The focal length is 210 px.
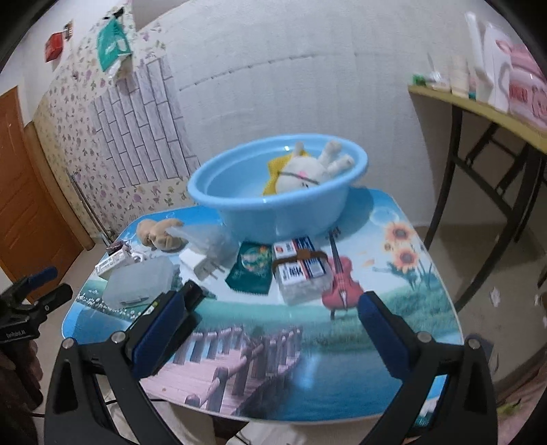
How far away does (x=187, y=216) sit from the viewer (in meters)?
0.396

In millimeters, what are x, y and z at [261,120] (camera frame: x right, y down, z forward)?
(-38, -412, 708)

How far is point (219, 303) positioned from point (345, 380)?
155 millimetres

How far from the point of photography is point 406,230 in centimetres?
25.2

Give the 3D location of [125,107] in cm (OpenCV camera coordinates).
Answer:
(-70.5, -59.6, 69.8)

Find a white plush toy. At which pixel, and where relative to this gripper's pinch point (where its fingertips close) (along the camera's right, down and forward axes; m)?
(308, 171), offset (0.046, -0.112, 0.131)

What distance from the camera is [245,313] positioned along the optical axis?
0.206 meters

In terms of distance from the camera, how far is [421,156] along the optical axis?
0.651m

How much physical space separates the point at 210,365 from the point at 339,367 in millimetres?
118

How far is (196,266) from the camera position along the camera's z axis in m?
0.240

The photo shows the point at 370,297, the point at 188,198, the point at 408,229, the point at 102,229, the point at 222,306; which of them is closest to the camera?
the point at 370,297

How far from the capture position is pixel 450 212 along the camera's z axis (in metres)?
0.769

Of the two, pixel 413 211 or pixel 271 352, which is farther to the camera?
pixel 413 211

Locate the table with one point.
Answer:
(393,308)

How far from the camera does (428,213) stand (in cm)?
80.7

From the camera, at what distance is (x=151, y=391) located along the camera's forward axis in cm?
13.8

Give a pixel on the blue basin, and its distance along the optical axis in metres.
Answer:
[274, 205], 0.187 metres

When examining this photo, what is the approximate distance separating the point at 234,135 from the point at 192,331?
749 millimetres

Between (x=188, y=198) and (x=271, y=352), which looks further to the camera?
(x=188, y=198)

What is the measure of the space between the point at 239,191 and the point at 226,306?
21.9 cm
